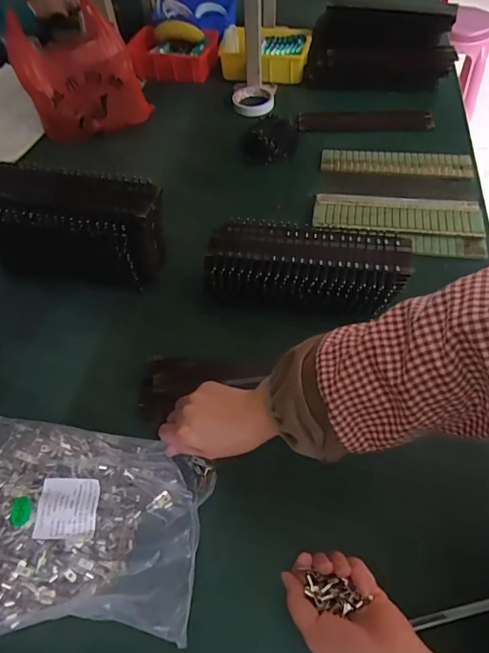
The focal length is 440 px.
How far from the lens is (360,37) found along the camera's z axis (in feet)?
3.282

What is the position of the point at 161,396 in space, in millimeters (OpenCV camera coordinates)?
(-101, 85, 535)

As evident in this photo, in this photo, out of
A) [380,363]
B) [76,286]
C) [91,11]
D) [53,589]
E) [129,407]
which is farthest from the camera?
[91,11]

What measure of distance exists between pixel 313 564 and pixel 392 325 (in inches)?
8.63

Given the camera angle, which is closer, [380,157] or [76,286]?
[76,286]

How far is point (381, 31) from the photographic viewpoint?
0.949m

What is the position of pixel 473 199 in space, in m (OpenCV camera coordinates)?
(0.383, -0.212, 0.733)

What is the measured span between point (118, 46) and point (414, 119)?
1.892 ft

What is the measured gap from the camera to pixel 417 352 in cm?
32.1

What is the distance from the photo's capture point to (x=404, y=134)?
0.879 metres

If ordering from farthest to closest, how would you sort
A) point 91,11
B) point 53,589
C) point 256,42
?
1. point 256,42
2. point 91,11
3. point 53,589

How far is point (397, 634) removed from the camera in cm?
34.7

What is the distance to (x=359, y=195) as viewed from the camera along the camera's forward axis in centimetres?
75.3

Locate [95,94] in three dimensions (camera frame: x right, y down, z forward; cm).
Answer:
(-27.7, -43.2, 81.6)

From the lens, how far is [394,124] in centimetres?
88.8

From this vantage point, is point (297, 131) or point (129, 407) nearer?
point (129, 407)

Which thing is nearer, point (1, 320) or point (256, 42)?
point (1, 320)

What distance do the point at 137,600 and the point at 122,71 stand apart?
2.745 ft

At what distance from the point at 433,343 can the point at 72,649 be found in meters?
0.447

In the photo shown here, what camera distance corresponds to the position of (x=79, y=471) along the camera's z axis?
498 mm

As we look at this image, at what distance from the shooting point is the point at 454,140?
87.9 cm

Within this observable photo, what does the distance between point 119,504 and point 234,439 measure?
17.5cm

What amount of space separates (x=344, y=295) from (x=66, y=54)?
2.195ft
